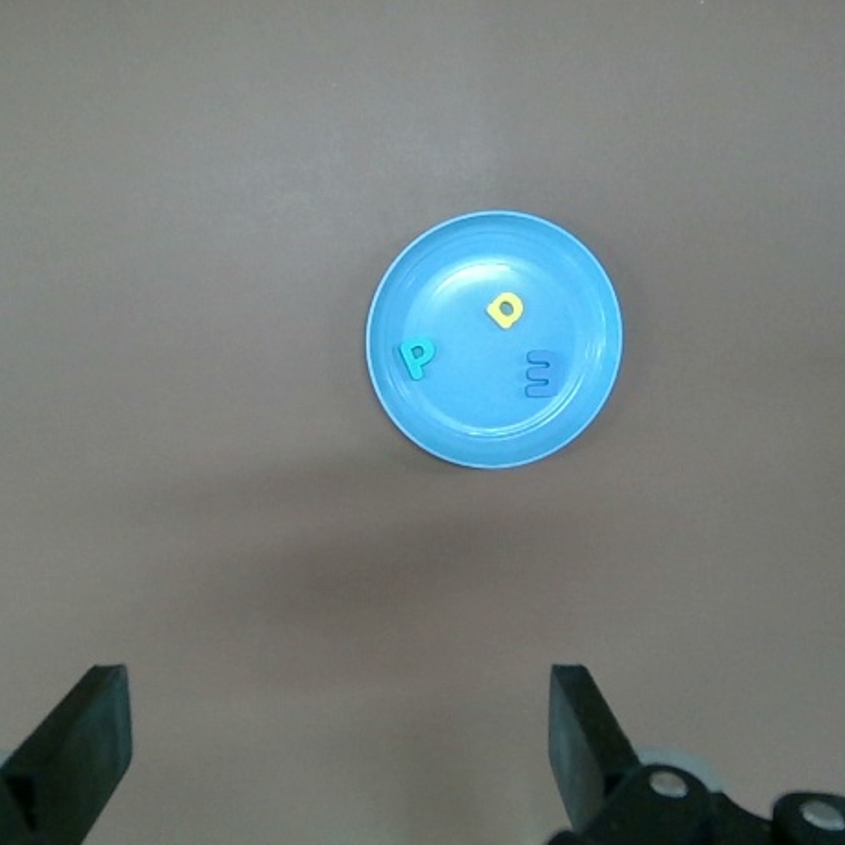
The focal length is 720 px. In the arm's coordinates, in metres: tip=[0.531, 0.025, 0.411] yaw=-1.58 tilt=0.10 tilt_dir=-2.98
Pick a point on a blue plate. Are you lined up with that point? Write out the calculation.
Blue plate: pixel (494, 334)
Going straight down, the gripper lands at: (365, 393)
Offset right in the picture ≈ 0.103 m
Offset up in the picture ≈ 0.046 m
Picture right, in the arm's axes = (cos(yaw), sin(yaw)) = (cos(-1.58), sin(-1.58)) = (-0.009, -1.000)
Picture up, in the arm's axes = (-sin(yaw), cos(yaw)) = (1.000, -0.009)
Move = offset right × picture right + offset up × picture up = 0.103 × (-0.009, -1.000) + 0.046 × (1.000, -0.009) = (0.045, -0.103) m
New position = tip + move = (0.531, 0.025) + (0.045, -0.103) = (0.576, -0.078) m
Length of the move = √(0.045² + (-0.103)²) = 0.112 m
Lined up (within 0.02 m)? 0.112 ≥ 0.02, so no
